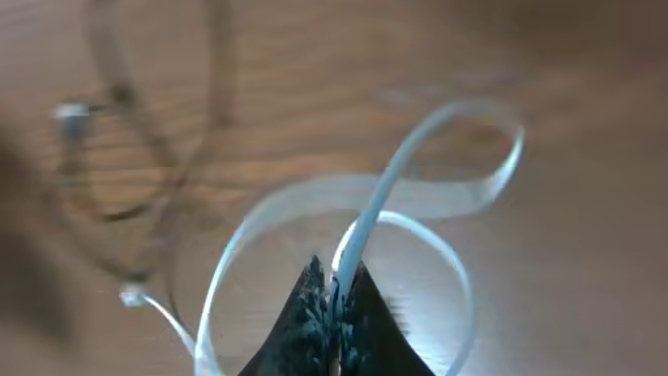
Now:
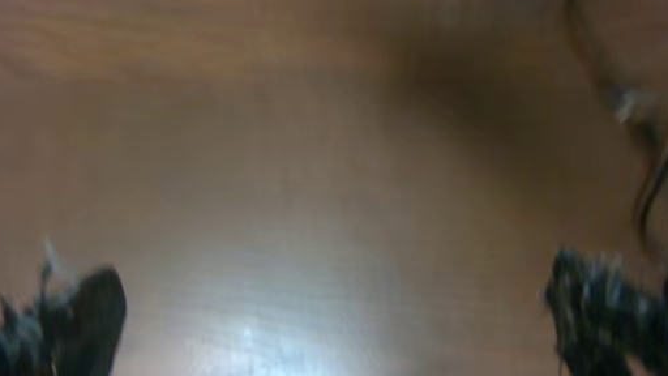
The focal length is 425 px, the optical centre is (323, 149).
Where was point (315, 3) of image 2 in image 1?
[275, 125]
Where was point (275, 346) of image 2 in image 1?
out of view
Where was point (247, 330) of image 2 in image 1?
out of view
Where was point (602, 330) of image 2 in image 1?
on the gripper
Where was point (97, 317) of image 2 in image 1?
on the gripper
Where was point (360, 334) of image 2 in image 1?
out of view
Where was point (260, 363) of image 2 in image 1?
out of view
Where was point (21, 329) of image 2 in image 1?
on the gripper
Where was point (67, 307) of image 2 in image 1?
on the gripper
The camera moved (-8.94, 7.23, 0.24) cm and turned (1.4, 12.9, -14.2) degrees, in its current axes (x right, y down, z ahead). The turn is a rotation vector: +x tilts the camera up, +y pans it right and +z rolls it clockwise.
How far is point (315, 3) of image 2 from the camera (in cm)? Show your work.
Same point in image 1: (275, 125)
Lens distortion: small
Without the rotation = (275, 125) rotated by (-1.4, -12.9, 14.2) degrees = (182, 111)
Parallax in x = 182 - 315 = -133 px
Pixels from centre = 182 - 323 = -141 px
Depth = (focal length × move right - pixels from centre × move ahead) / parallax = (425 × (-8.94) - (-141) × 0.24) / (-133) = (-3799.5 - (-33.84)) / (-133) = -3765.66 / (-133) = 28.3 cm
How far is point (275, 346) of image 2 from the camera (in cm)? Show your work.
Same point in image 1: out of view, so can't triangulate
Depth by eye ≈ 26.3 cm
